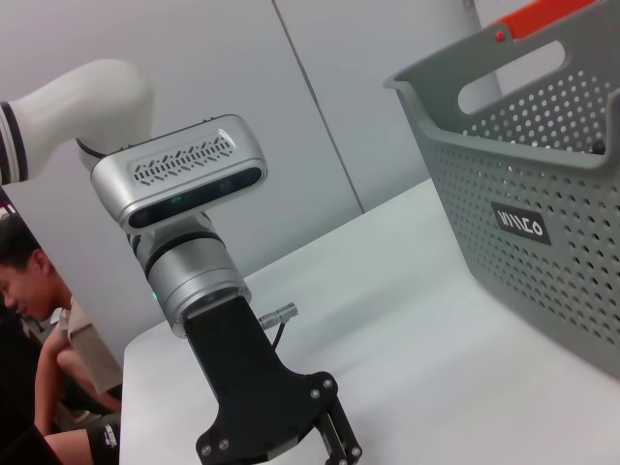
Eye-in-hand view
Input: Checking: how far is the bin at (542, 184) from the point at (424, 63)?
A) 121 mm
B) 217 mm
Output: B
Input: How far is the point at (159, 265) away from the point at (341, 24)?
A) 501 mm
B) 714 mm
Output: A
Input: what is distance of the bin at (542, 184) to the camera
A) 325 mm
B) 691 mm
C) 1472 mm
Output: A
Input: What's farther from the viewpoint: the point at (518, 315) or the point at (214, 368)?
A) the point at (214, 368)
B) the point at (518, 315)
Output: B
